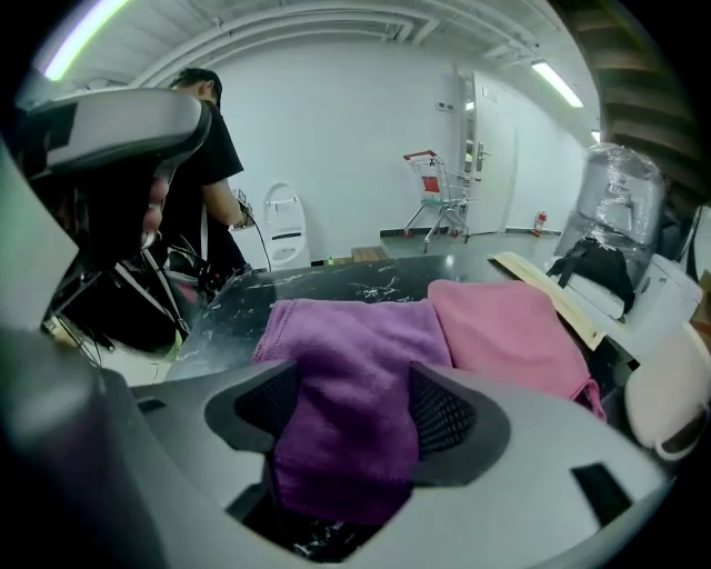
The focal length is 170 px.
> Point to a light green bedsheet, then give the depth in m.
I don't see any light green bedsheet in this image.
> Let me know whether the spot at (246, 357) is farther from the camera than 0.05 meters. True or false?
True.
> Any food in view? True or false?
False.
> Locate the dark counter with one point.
(323, 282)
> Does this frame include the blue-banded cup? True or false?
False.
